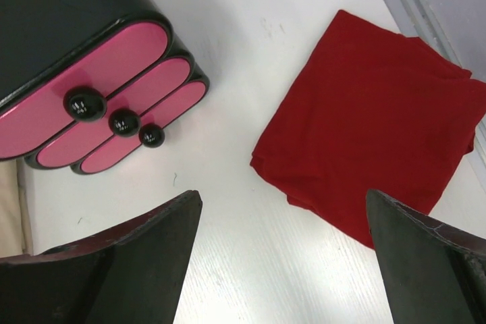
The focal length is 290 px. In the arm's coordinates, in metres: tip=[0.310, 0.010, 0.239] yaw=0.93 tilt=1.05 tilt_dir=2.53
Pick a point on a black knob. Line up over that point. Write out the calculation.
Black knob: pixel (86, 101)
Where the gripper would land: (290, 204)
Gap right in the picture ≈ -0.161 m
Gap up in the picture ≈ 0.079 m
Picture right, in the arm's axes = (cos(yaw), sin(yaw)) = (cos(0.93), sin(0.93)) = (0.598, 0.802)
Picture up, in the arm's axes = (-sin(yaw), cos(yaw)) = (-0.802, 0.598)
Move = gap right · picture right + gap up · picture up = -0.161 · (0.598, 0.802) + 0.079 · (-0.802, 0.598) = (-0.160, -0.082) m
Goal = tip + move = (0.310, 0.010) + (-0.160, -0.082) = (0.150, -0.072) m
Distance to move = √((-0.160)² + (-0.082)²) = 0.180 m
Lined up before the move (within 0.02 m)? 0.180 ≥ 0.02, so no
